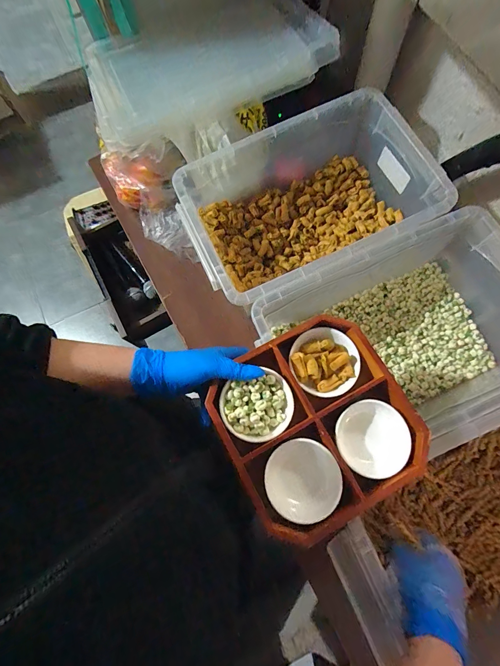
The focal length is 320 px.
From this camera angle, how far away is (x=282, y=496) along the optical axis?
357mm

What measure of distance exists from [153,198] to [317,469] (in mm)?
608

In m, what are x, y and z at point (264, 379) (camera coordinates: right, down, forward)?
(0.018, 0.056, 0.382)

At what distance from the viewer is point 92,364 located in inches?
13.92

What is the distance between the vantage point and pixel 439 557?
381 millimetres

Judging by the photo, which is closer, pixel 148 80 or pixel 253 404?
pixel 253 404

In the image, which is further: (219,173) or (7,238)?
(7,238)

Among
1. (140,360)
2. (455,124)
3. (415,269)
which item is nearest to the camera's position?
(140,360)

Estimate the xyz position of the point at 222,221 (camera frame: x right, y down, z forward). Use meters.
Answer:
(-0.052, -0.210, 0.600)

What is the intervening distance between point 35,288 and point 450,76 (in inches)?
74.20

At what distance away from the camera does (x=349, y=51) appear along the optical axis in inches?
35.59

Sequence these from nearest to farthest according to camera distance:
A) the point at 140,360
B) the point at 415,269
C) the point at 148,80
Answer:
1. the point at 140,360
2. the point at 415,269
3. the point at 148,80

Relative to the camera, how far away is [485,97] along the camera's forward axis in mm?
604

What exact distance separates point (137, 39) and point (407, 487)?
98.4cm

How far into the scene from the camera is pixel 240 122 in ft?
1.995

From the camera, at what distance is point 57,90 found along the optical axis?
2.097 metres

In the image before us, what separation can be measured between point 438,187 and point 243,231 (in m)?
0.338

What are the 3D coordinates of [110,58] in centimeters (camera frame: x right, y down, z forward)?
(-28.7, -56.7, 65.6)

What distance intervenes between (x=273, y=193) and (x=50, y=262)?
151.0cm

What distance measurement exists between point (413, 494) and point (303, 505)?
0.234 metres

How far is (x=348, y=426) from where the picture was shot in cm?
38.1

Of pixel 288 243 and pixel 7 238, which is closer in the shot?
pixel 288 243

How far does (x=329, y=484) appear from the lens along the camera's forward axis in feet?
1.149
